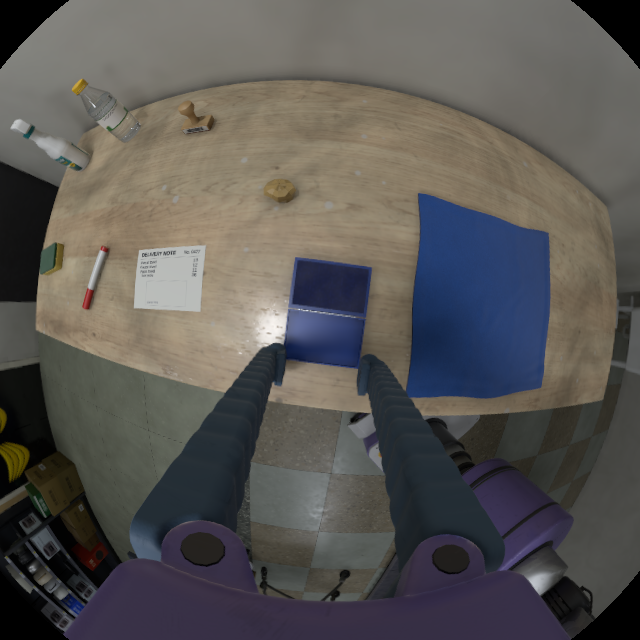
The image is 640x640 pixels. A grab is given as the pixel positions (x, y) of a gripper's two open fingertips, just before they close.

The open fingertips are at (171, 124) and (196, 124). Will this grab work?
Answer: No

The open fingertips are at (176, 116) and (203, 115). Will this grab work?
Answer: Yes

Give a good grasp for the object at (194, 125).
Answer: [[179, 117], [200, 113]]

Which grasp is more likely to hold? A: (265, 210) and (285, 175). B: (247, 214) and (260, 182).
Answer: A

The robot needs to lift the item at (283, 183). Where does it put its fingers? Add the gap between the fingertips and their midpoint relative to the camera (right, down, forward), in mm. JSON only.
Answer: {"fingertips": [[275, 216], [293, 174]], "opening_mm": 78, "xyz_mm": [-54, -189, 335]}

